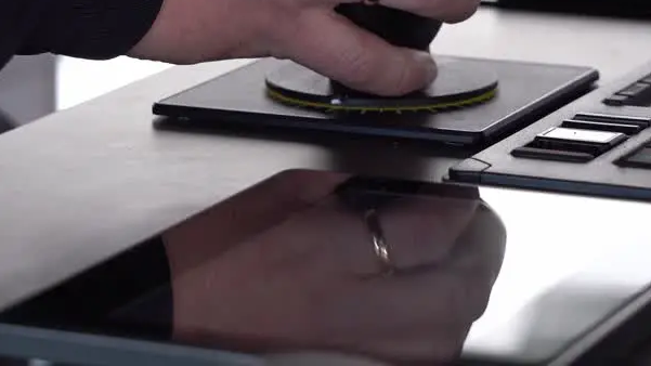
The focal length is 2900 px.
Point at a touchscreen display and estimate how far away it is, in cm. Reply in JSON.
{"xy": [432, 280], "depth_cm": 88.5}
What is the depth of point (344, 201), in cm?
96.4
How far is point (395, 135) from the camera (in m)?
1.091
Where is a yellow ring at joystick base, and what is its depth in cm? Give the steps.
Pixel: (427, 101)
Endpoints: (267, 93), (496, 90)
Size in pixels = sqrt((496 - 267)**2 + (93 - 90)**2) = 229 px
True size ~ 9.0 cm
Depth = focal length * true size / size in pixels = 2900 * 9.0 / 229 = 114.0 cm
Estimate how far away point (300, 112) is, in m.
1.123
